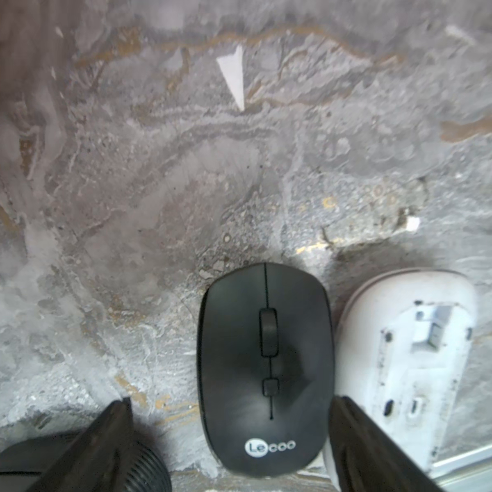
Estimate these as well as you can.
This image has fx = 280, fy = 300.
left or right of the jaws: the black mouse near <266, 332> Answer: right
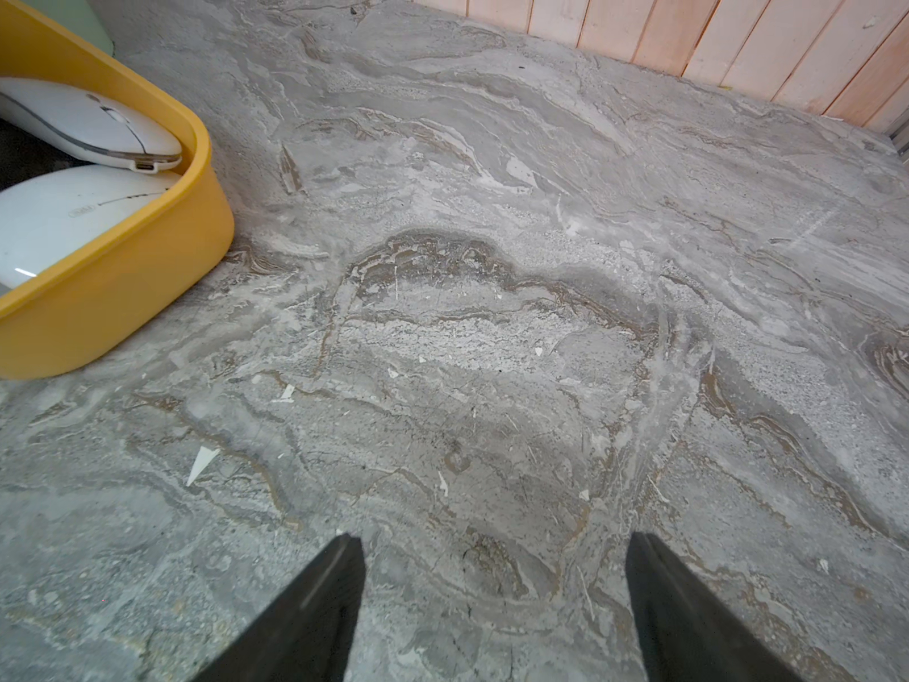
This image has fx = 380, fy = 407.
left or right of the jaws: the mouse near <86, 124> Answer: left
